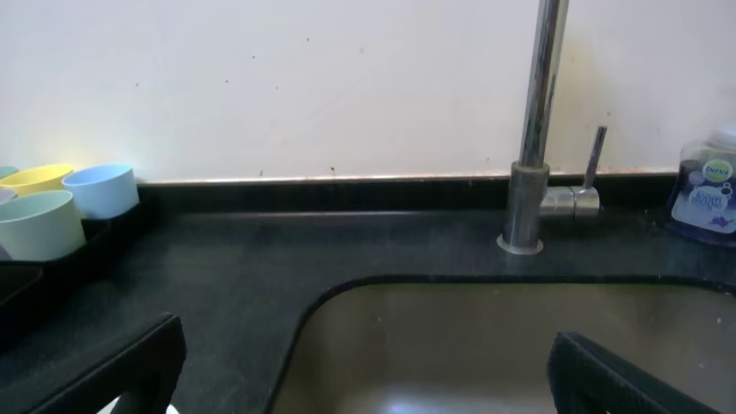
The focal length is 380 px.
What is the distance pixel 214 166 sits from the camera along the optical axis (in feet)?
1.688

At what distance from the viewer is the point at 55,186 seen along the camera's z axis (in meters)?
0.467

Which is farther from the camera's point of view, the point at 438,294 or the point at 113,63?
the point at 113,63

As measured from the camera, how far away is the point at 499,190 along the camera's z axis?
1.549 ft

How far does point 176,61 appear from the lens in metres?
0.458

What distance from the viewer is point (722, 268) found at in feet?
1.173

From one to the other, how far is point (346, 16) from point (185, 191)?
1.004 ft

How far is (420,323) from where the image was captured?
35.9 cm

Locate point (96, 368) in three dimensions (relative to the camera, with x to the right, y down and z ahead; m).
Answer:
(-0.051, 0.030, 0.070)

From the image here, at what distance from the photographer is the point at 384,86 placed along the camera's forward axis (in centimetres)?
45.4

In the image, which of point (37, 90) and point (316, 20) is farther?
point (37, 90)

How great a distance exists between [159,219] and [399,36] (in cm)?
39.6

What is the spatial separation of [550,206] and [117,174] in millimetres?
530

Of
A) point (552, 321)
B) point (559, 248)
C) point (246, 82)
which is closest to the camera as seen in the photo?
point (552, 321)

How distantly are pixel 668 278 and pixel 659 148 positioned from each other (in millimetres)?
200

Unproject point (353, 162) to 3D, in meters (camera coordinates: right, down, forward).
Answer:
(-0.016, -0.063, 0.497)

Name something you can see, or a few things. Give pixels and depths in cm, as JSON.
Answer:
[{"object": "faucet", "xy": [535, 127], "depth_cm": 36.8}, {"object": "soap bottle", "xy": [703, 183], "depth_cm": 39.4}]

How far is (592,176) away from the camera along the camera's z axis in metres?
0.392
